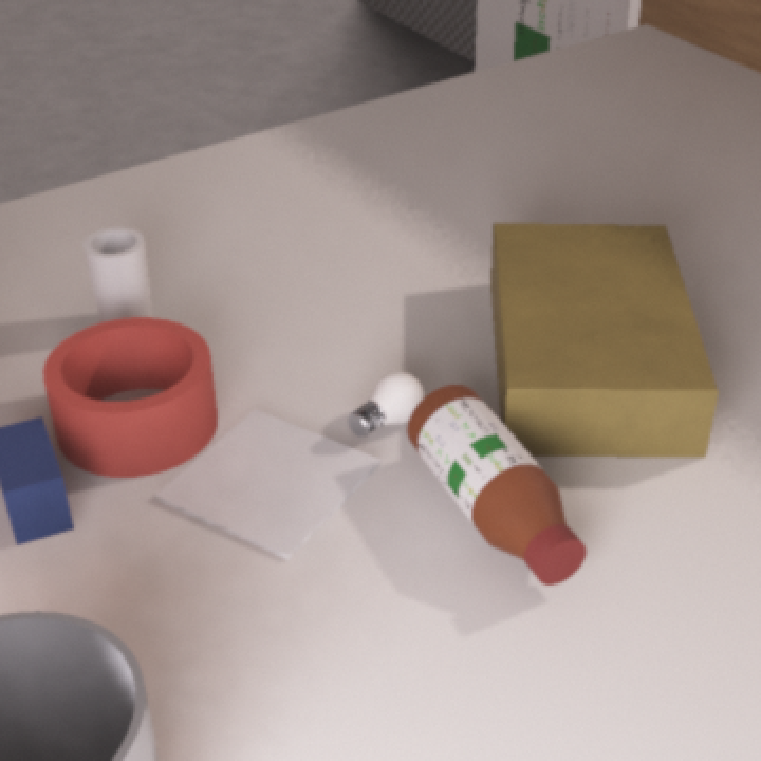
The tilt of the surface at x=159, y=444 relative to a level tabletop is 90°.
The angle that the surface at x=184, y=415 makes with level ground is 90°.
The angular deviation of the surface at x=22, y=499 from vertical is 1°.
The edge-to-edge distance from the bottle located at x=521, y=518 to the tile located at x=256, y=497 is 2 cm.
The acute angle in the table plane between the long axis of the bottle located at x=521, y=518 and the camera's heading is 24°.
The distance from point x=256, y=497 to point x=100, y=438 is 9 cm.
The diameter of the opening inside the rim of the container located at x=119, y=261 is 3 cm.
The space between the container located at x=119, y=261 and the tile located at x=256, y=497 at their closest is 12 cm.
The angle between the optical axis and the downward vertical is 53°.
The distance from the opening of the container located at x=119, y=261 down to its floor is 6 cm.
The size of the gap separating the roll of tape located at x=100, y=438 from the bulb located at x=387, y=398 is 8 cm.
